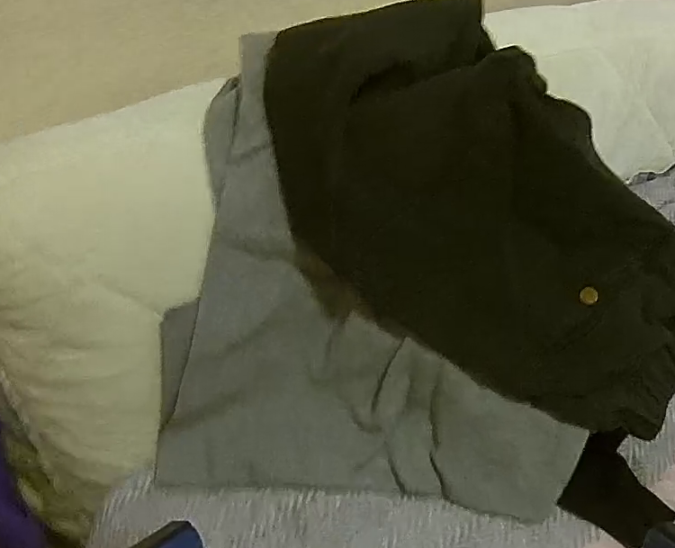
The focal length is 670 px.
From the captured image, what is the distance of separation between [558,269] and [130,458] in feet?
1.319

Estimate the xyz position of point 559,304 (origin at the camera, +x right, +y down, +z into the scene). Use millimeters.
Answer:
(178, 22, 521)

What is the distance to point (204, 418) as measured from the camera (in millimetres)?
551

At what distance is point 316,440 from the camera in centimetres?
55.1

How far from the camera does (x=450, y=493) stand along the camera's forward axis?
52.6 centimetres

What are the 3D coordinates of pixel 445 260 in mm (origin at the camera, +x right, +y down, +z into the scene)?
(85, -11, 532)

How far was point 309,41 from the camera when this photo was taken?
551 millimetres

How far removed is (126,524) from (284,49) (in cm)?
43.1

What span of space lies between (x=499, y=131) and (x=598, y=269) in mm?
140

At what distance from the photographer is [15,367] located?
0.494 m

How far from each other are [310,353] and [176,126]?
221 mm

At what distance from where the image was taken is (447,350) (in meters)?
0.528

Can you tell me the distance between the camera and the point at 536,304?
20.58 inches

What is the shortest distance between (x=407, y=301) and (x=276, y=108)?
0.620ft

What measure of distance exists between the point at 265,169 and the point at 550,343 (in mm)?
267

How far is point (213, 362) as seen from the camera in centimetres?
54.0

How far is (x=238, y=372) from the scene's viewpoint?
1.792ft

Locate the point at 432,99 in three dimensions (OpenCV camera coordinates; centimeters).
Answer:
(7.4, -14.5, 53.7)
